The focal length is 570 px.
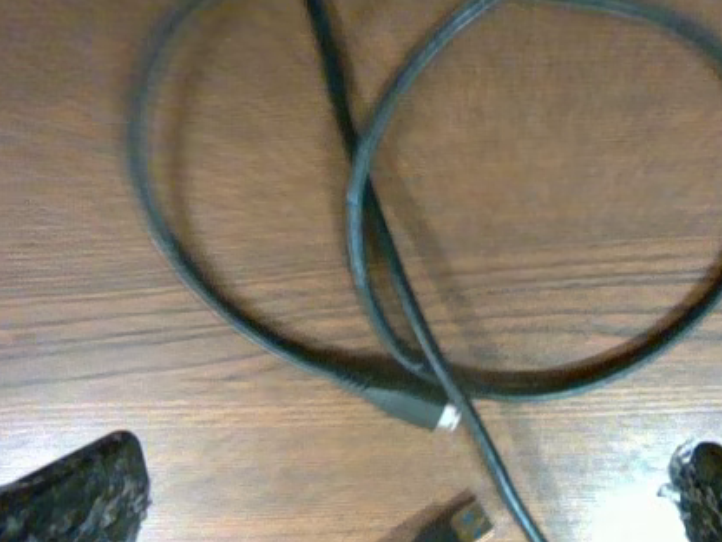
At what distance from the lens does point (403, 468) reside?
209mm

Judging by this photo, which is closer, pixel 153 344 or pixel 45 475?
pixel 45 475

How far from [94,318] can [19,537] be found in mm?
153

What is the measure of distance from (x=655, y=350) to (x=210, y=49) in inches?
7.32

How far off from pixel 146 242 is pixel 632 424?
7.36 inches

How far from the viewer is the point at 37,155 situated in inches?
8.08

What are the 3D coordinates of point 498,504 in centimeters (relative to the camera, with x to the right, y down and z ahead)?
(5.2, 8.8, 20.8)

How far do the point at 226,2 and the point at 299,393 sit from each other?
0.136 m

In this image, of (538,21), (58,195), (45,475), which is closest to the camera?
(45,475)

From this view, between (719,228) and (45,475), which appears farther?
(719,228)

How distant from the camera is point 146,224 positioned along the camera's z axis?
0.673 ft

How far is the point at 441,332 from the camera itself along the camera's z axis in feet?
0.657

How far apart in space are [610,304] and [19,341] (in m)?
0.212

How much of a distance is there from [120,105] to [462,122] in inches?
4.57

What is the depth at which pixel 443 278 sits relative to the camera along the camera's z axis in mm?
198

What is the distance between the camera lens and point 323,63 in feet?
0.627

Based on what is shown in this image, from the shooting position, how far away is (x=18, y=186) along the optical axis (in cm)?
20.8

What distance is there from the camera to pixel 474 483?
0.680ft

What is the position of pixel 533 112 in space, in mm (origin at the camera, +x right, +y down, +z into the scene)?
(59, -54, 187)

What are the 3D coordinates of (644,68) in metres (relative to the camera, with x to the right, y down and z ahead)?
(0.097, -0.069, 0.181)

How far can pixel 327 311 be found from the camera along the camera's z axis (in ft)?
0.667

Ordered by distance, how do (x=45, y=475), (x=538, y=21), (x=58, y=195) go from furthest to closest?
(x=58, y=195) → (x=538, y=21) → (x=45, y=475)

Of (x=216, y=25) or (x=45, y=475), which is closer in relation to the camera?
(x=45, y=475)
